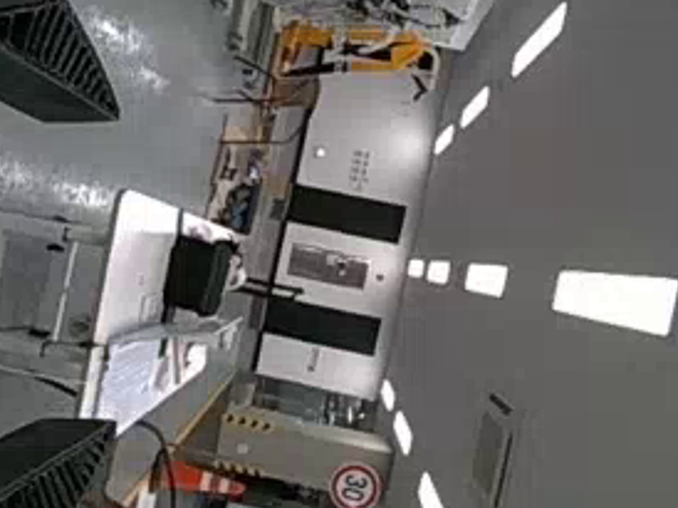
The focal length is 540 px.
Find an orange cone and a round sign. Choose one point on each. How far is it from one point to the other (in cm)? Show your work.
Orange cone: pixel (196, 481), depth ≈ 478.6 cm
Round sign: pixel (357, 479), depth ≈ 509.0 cm
Offset across the image ≈ 146.9 cm
Depth offset = 509.0 − 478.6 = 30.4 cm
Straight-line distance = √(offset across the image² + depth offset²) = √(146.9² + 30.4²) = 150.0 cm
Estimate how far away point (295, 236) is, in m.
8.495
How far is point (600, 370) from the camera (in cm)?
291.3
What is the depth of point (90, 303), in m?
2.396
